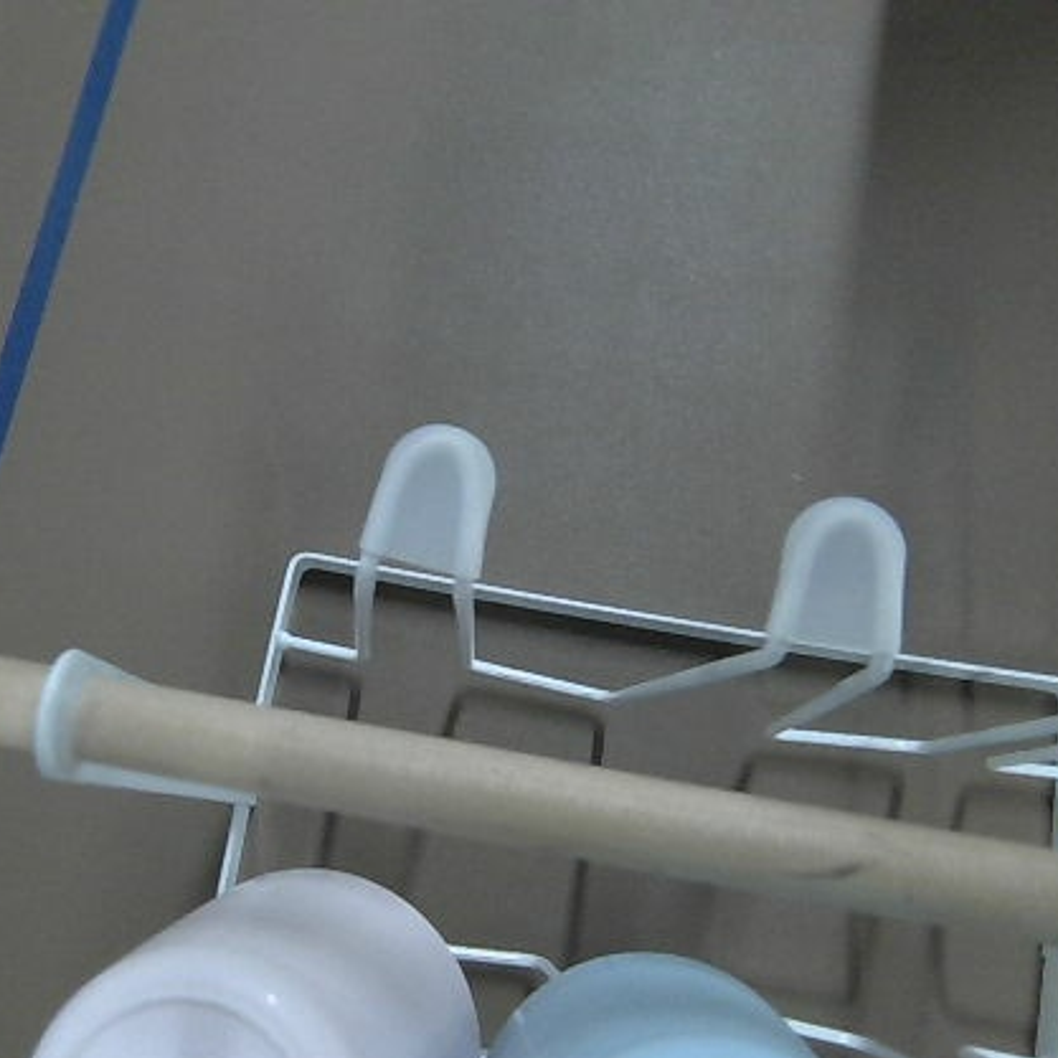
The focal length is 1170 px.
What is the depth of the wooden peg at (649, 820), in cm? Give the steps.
Physical span ≈ 1.3 cm
Endpoints: (641, 869), (657, 779)
Apparent span = sqrt((657 - 641)^2 + (869 - 779)^2) = 91 px
Depth = focal length * physical span / apparent span = 1170 * 1.3 / 91 = 16.7 cm
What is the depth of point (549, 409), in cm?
36.4
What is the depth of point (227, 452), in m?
0.367
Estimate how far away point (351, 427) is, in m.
0.367
